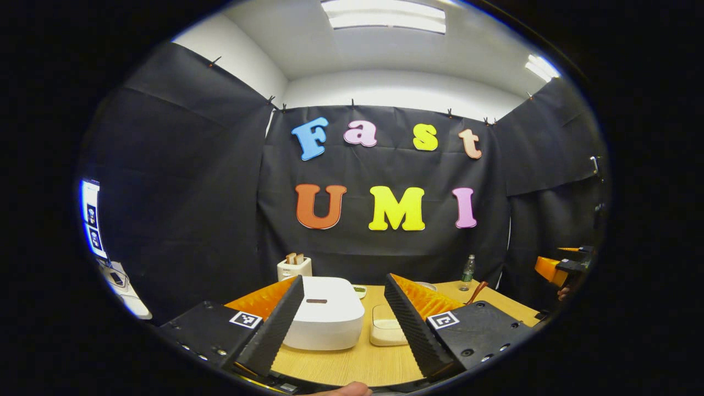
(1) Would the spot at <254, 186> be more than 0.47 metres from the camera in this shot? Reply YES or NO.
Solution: YES
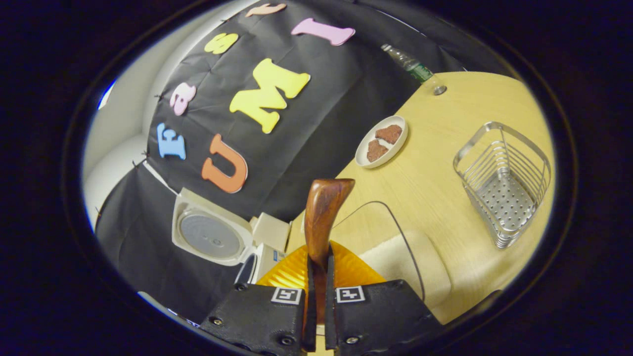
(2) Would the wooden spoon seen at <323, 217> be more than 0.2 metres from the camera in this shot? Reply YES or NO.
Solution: NO
